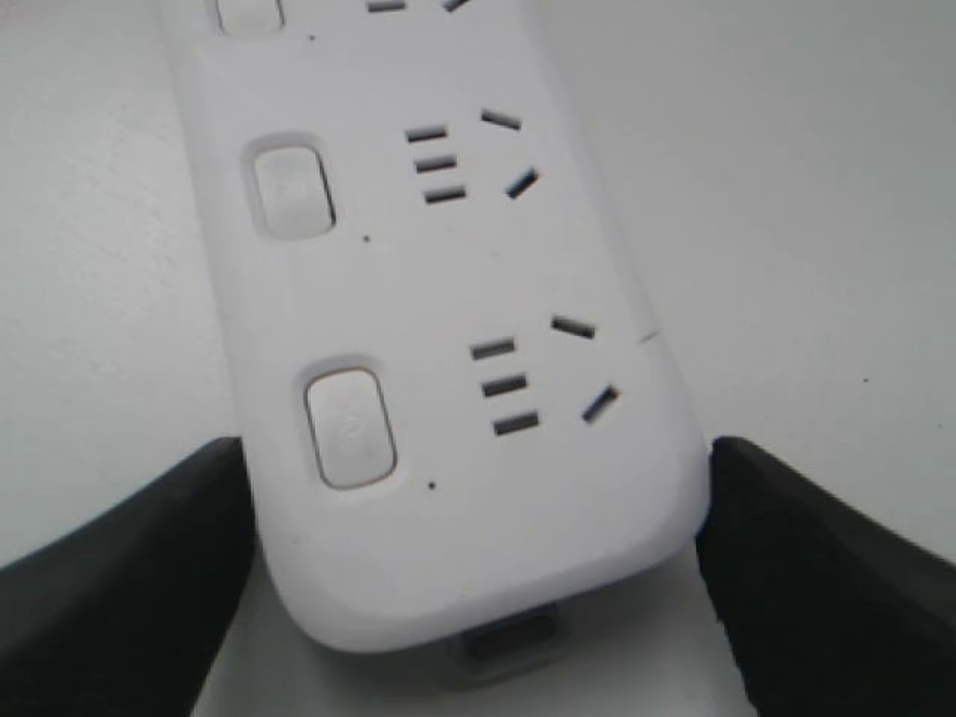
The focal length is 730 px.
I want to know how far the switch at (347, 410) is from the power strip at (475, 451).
0.018 m

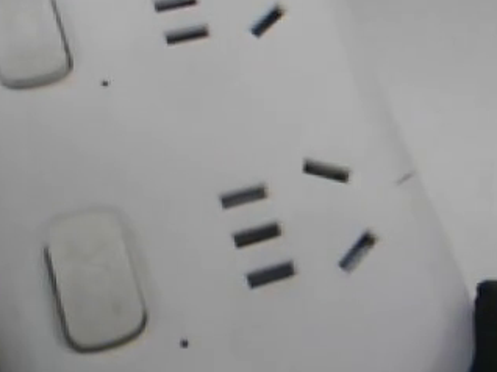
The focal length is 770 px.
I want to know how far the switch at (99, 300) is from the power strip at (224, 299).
0.016 m

